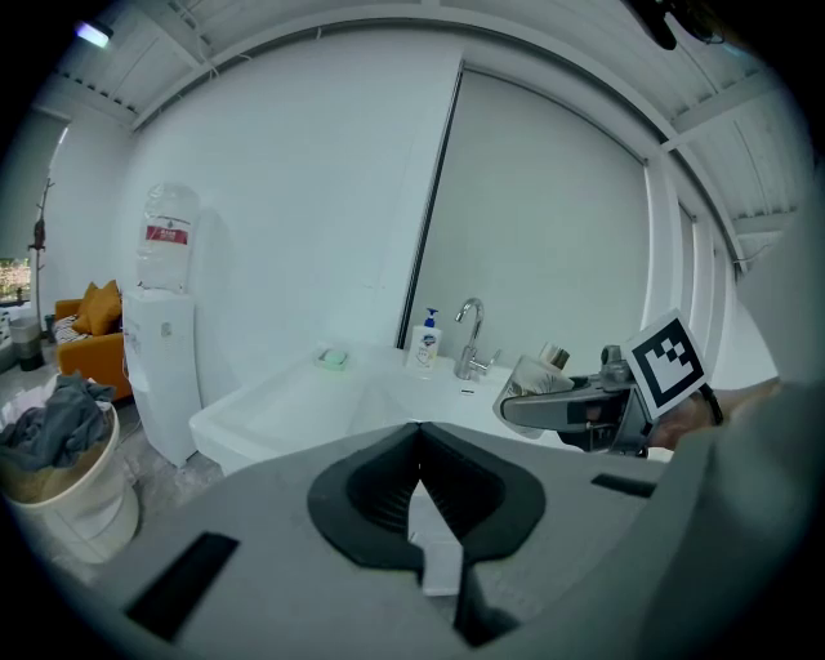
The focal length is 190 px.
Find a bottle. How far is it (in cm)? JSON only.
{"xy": [426, 342], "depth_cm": 58.8}
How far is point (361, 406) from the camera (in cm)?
40.5
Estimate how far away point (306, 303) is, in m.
0.655
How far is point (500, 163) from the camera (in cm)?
73.6
